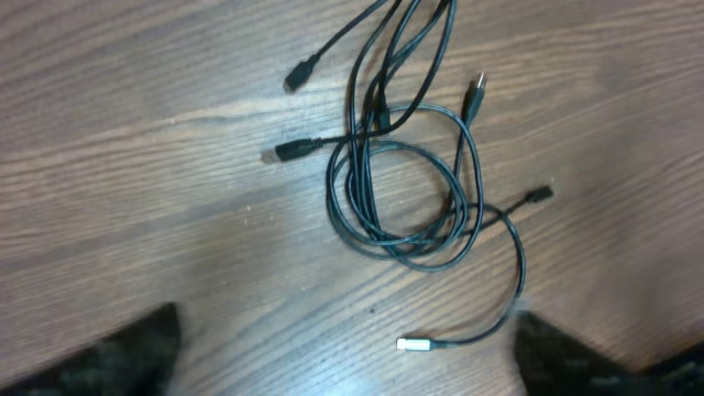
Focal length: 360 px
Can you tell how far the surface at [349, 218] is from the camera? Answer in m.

Roughly 0.304 meters from the viewpoint.

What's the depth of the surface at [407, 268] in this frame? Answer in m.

Close to 0.317 meters.

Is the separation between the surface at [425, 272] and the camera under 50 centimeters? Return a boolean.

True

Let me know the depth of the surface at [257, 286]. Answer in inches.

Roughly 11.4 inches.

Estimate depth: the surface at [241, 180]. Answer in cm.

28.5 centimeters, roughly.

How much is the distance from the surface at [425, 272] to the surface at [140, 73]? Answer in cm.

About 28.2 centimeters, straight-line.

